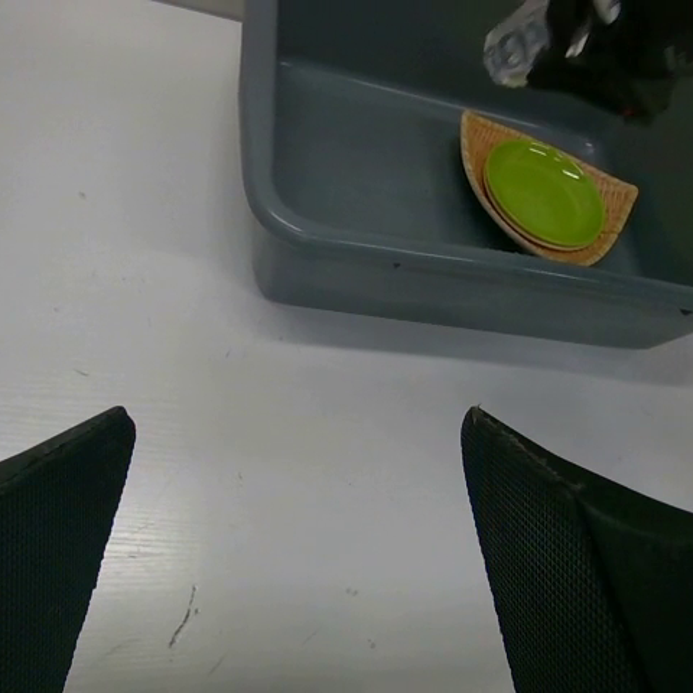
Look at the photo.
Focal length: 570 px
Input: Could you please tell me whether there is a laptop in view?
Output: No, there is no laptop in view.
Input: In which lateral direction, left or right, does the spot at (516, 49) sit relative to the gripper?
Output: right
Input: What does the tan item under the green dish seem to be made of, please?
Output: Woven wicker or similar
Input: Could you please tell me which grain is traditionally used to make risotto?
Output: Short-grain rice, such as Arborio
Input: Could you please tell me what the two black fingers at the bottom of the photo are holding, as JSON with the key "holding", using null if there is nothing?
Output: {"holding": null}
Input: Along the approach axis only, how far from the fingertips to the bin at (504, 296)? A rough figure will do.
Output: 26 cm
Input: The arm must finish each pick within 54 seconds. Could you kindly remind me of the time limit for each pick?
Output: The time limit for each pick is 54 seconds.
